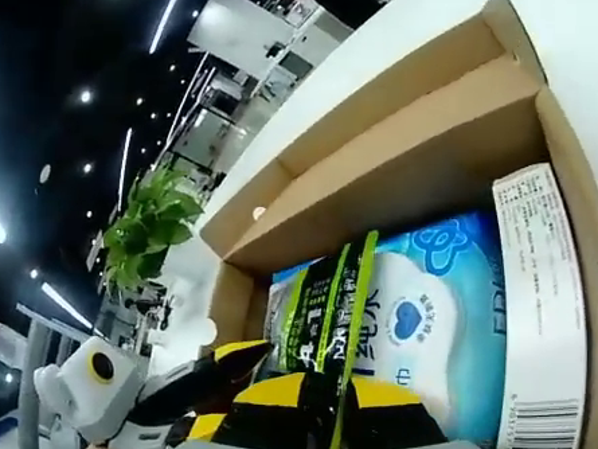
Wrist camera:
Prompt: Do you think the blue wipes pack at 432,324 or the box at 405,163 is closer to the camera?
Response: the blue wipes pack

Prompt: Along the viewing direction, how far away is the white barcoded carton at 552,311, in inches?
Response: 2.2 inches

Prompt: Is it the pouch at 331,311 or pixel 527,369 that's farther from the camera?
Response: the pouch at 331,311

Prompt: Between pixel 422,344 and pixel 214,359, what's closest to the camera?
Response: pixel 422,344

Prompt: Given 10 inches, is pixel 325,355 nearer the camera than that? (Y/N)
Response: Y

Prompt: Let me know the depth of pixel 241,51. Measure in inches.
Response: 181.0 inches

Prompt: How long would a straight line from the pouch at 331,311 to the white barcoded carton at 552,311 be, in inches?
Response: 4.1 inches

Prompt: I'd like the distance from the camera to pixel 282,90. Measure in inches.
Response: 178.9 inches

